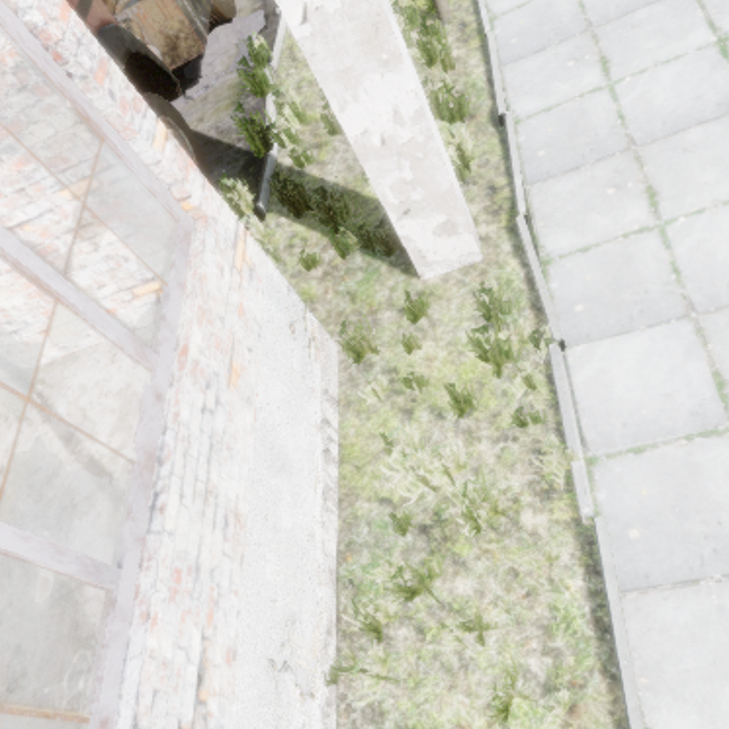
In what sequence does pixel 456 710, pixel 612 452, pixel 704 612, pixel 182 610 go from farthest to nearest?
1. pixel 612 452
2. pixel 456 710
3. pixel 704 612
4. pixel 182 610

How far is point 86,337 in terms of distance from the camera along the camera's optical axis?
558cm

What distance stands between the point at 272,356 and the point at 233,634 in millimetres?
2132

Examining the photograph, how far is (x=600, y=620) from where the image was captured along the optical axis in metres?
3.69

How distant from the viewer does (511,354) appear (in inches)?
199

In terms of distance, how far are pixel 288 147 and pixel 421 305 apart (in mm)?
3650

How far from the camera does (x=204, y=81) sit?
10.5m

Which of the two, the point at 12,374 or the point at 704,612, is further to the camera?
the point at 12,374

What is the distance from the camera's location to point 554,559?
4.01m

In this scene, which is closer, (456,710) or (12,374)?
(456,710)

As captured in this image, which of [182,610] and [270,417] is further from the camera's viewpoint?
[270,417]

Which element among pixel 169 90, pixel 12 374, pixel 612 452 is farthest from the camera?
pixel 169 90

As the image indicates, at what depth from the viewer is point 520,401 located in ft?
16.1

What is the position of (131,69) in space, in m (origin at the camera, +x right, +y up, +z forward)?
(-2.66, 3.34, 8.21)

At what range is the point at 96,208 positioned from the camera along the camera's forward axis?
180 inches

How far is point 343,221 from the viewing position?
23.3ft

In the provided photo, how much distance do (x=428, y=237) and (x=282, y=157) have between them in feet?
11.2

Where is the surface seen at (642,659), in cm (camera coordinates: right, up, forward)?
(170, -180, 346)

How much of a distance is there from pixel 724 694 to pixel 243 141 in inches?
330

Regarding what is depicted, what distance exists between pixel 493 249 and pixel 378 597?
334 cm

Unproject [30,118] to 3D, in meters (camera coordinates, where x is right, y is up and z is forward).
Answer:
(-1.92, 1.38, 4.09)

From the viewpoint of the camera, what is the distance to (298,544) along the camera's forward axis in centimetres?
432

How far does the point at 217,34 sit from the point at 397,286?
7.07 meters
